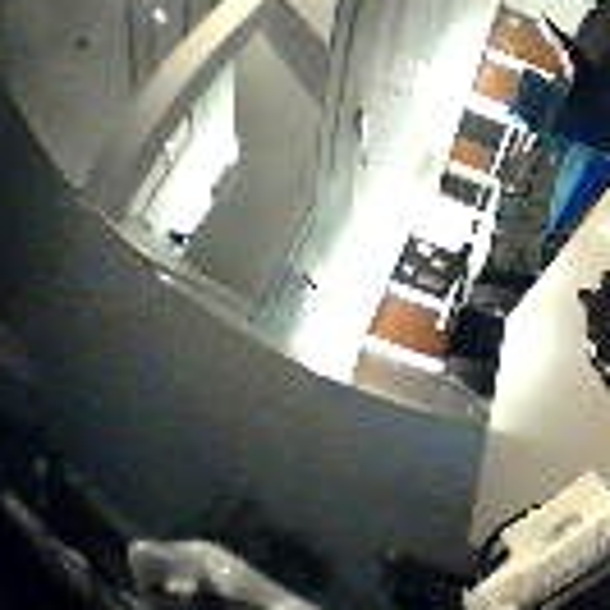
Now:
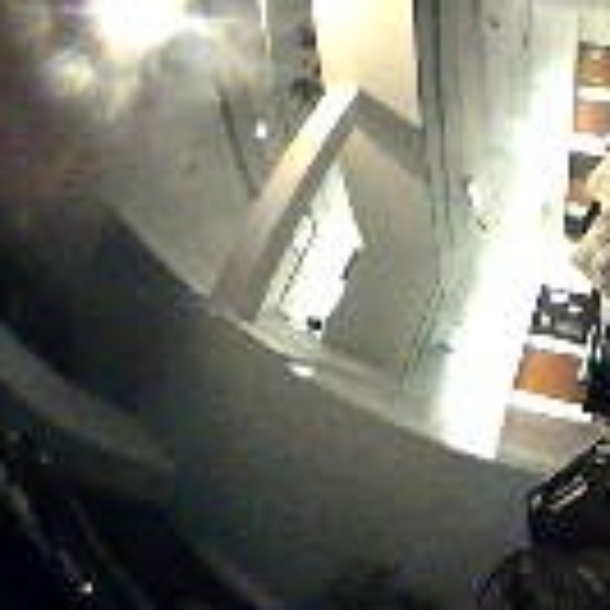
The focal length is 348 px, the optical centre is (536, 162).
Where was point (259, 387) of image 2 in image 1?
[122, 292]
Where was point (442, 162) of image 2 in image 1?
[340, 88]
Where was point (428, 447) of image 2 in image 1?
[294, 378]
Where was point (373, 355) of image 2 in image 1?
[233, 277]
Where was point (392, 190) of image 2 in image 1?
[282, 106]
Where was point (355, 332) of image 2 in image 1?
[217, 251]
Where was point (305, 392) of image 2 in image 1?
[169, 303]
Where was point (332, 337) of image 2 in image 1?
[194, 252]
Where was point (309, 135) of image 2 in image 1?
[211, 29]
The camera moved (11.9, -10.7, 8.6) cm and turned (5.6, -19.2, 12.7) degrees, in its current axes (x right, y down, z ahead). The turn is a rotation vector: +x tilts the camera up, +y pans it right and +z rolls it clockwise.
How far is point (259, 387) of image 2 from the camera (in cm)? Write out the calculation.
Same point in image 1: (122, 292)
Lens distortion: too large to triangulate
Depth ≈ 175.9 cm
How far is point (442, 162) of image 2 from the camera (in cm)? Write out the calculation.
Same point in image 1: (340, 88)
Lens distortion: too large to triangulate
Depth ≈ 434.5 cm
